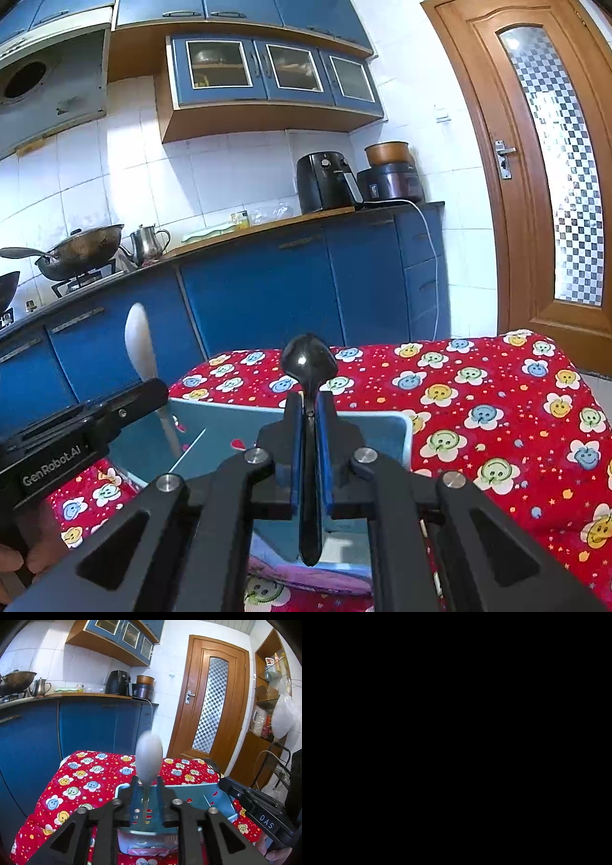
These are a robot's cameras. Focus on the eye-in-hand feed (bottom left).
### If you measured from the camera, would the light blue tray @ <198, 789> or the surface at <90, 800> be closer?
The light blue tray @ <198, 789> is the nearer one.

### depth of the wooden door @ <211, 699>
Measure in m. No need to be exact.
About 1.17 meters.

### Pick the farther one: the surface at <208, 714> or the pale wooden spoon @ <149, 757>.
The surface at <208, 714> is the more distant one.

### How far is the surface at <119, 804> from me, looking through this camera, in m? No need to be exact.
I'd say 0.08 meters.

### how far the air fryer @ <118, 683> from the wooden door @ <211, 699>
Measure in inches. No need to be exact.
That's roughly 42 inches.

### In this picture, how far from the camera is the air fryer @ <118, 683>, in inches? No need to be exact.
Roughly 38 inches.

